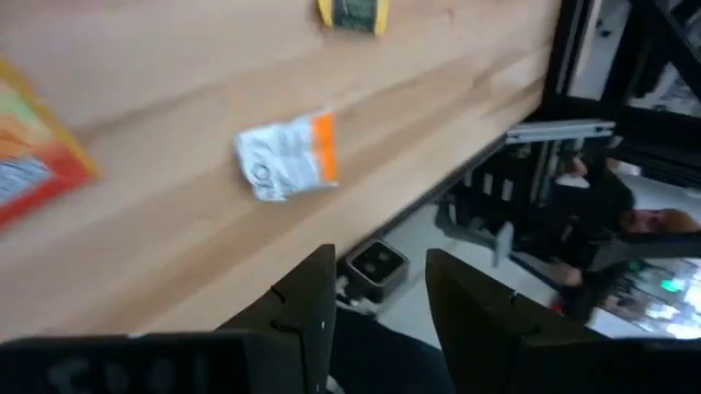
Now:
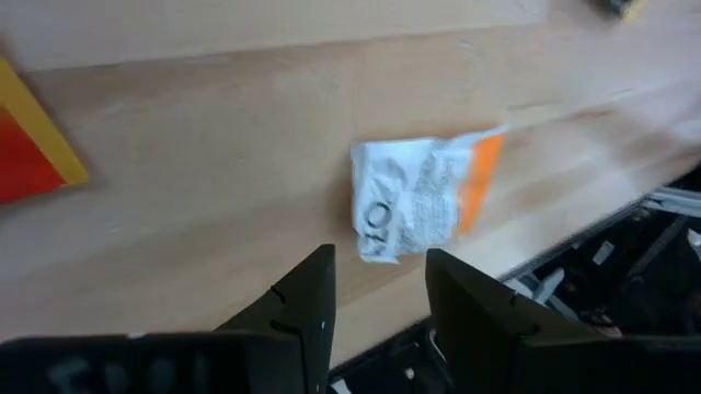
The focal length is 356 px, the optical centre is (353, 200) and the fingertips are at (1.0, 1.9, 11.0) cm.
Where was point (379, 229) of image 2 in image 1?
[266, 180]
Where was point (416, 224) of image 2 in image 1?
[290, 175]
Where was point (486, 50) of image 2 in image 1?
[293, 68]
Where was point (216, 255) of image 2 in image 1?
[174, 209]
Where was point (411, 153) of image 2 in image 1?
[268, 134]
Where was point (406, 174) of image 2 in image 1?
[270, 146]
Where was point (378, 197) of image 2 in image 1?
[257, 162]
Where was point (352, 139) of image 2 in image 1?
[231, 132]
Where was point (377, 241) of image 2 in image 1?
[267, 188]
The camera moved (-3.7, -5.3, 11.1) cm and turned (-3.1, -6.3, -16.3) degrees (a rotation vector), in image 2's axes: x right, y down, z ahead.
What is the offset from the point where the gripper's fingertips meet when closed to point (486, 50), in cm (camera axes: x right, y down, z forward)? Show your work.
Match in image 1: (293, 68)
Lens distortion: small
Without the rotation = (293, 68) rotated by (3.1, 6.3, 16.3) degrees = (374, 41)
Shift in x = 374 - 486 = -112 px
Pixels from centre = 374 - 353 = 21 px
Depth = (focal length * move right - pixels from centre * move ahead) / shift = (356 * (-3.7) - 21 * 11.1) / (-112) = (-1317.2 - 233.1) / (-112) = -1550.3 / (-112) = 13.8 cm
Right of the camera = (x - centre x) * depth / focal length = (486 - 353) * 13.8 / 356 = 5.2 cm
Down from the camera = (y - centre y) * depth / focal length = (50 - 200) * 13.8 / 356 = -5.8 cm
From the fingertips = (right, down, depth) - fingertips = (5.2, -5.8, 13.8) - (1.0, 1.9, 11.0) = (4.2, -7.7, 2.8) cm
Between the fingers? no
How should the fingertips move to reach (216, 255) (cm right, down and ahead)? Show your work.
Match in image 1: (174, 209)
Lens distortion: small
Without the rotation = (174, 209) rotated by (3.1, 6.3, 16.3) degrees = (227, 147)
Shift in y = 147 - 255 = -108 px
Pixels from centre = 147 - 200 = -53 px
Depth = (focal length * move down - pixels from centre * move ahead) / shift = (356 * (-5.3) - (-53) * 11.1) / (-108) = (-1886.8 - (-588.3)) / (-108) = -1298.5 / (-108) = 12.0 cm
Right of the camera = (x - centre x) * depth / focal length = (216 - 353) * 12.0 / 356 = -4.6 cm
Down from the camera = (y - centre y) * depth / focal length = (255 - 200) * 12.0 / 356 = 1.9 cm
From the fingertips = (right, down, depth) - fingertips = (-4.6, 1.9, 12.0) - (1.0, 1.9, 11.0) = (-5.6, 0.0, 1.0) cm
Between the fingers? no
